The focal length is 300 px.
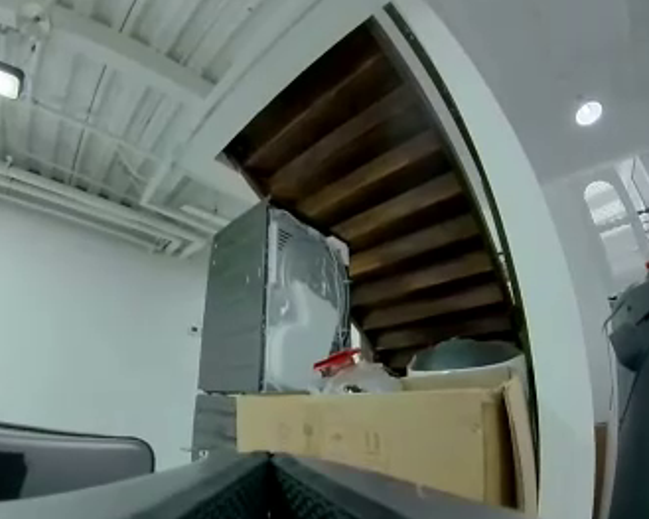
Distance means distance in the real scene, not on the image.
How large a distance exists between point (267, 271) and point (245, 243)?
0.221 meters

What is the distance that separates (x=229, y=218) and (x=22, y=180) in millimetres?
1705

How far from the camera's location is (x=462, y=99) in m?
0.740

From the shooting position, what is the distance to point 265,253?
1165 millimetres

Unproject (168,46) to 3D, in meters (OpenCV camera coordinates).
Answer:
(-0.795, -1.214, 1.364)

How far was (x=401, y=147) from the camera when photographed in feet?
5.592

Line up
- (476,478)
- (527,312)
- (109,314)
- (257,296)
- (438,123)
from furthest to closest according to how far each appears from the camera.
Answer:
1. (109,314)
2. (438,123)
3. (257,296)
4. (527,312)
5. (476,478)

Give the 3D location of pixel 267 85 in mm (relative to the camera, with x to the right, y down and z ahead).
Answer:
(-268, -910, 1459)

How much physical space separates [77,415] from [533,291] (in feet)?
8.807

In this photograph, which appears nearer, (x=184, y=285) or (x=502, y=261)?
(x=502, y=261)

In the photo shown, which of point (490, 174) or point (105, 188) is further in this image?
point (105, 188)

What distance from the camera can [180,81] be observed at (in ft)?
4.696

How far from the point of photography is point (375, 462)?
0.357 meters

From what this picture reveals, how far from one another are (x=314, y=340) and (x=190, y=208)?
1.664m

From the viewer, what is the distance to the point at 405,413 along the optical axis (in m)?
0.357

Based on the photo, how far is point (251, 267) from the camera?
1193 millimetres

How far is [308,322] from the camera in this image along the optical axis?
3.777ft

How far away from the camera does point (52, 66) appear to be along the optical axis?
1232 millimetres

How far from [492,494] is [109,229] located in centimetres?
291.7

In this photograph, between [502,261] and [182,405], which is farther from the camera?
[182,405]

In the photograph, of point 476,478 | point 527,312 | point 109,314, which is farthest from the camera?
point 109,314

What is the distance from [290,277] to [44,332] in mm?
2051

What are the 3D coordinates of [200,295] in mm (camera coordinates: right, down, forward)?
(-1270, 346, 2865)
